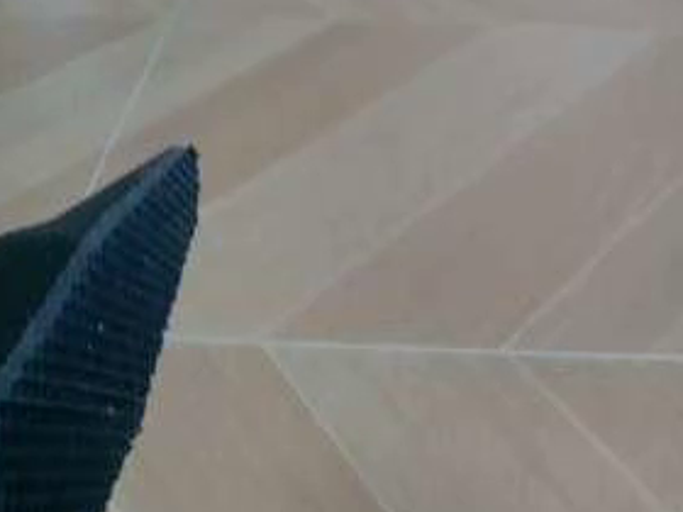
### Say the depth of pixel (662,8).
approx. 0.922 m

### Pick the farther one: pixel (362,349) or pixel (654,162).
pixel (654,162)

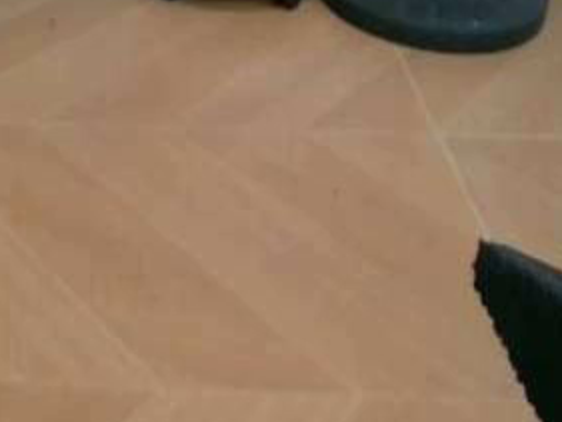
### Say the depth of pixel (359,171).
approx. 0.938 m

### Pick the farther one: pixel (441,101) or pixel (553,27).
pixel (553,27)

